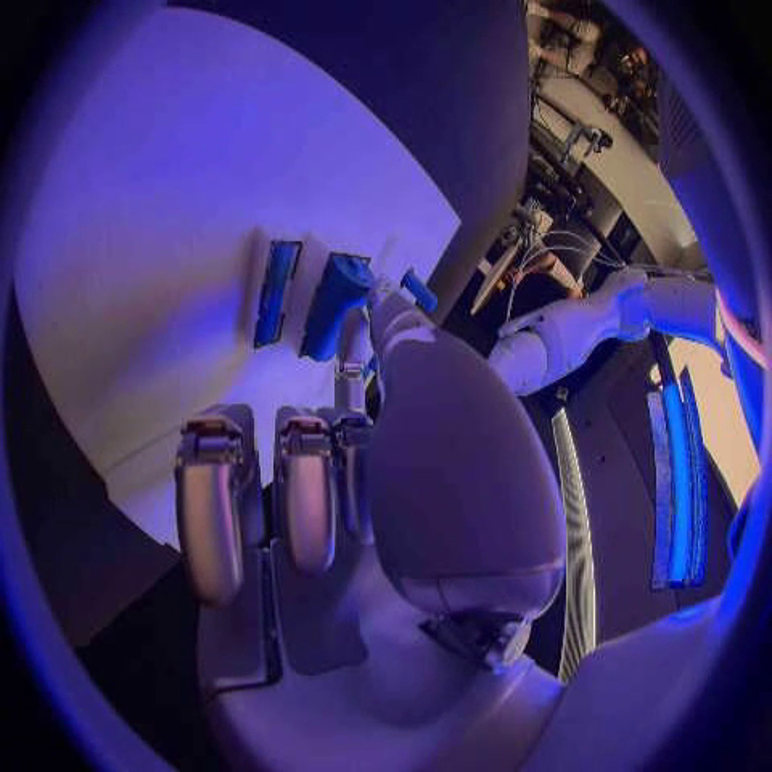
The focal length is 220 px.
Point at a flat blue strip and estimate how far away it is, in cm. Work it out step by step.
Location: (275, 293)
Edge pixels: (264, 347), (287, 241)
Apparent size = √((287 - 264)² + (347 - 241)²) = 108 px
Physical size ≈ 5.6 cm
Distance = focal length · physical size / apparent size = 220 · 5.6 / 108 = 11.4 cm
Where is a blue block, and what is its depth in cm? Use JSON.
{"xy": [335, 307], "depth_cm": 12.6}
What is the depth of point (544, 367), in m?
0.352
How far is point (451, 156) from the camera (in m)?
0.157
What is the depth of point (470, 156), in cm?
17.7
